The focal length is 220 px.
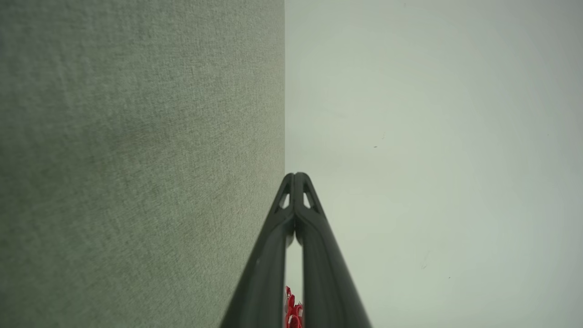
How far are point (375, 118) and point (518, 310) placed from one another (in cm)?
58.8

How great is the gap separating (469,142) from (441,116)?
73 mm

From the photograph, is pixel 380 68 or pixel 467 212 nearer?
pixel 380 68

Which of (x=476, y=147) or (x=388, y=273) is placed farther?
(x=388, y=273)

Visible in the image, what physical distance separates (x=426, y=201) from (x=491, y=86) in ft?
0.740

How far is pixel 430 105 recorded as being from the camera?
1.237ft

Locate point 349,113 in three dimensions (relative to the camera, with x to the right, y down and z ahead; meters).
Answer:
(0.107, -0.083, 0.411)

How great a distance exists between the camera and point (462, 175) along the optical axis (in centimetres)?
40.4

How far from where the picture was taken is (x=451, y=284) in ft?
1.555

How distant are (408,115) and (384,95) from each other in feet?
0.181

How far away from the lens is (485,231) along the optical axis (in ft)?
1.450

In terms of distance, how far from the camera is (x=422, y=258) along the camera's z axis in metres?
0.458

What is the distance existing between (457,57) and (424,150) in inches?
6.29

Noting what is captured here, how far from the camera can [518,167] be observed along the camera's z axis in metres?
0.406

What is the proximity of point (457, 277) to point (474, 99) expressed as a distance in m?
0.377

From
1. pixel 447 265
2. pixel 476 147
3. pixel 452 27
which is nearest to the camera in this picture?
pixel 452 27

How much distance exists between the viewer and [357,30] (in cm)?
37.8

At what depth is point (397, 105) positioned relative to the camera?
39.0 centimetres

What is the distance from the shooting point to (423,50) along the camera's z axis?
0.358 meters

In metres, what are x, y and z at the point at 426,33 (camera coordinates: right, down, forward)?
(0.220, -0.203, 0.354)

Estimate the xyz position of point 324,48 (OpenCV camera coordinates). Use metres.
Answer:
(0.059, -0.195, 0.395)

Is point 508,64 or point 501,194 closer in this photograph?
point 508,64

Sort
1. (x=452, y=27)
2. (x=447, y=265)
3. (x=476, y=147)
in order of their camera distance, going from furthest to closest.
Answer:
(x=447, y=265) > (x=476, y=147) > (x=452, y=27)
